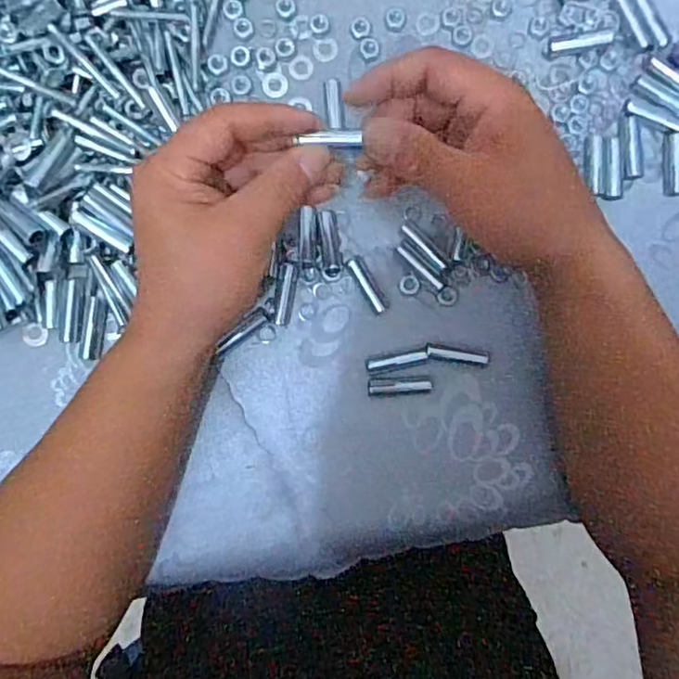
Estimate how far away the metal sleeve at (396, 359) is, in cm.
38.9
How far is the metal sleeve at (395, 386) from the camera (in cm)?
38.8
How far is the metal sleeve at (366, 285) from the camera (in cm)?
39.1
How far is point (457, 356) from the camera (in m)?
0.387
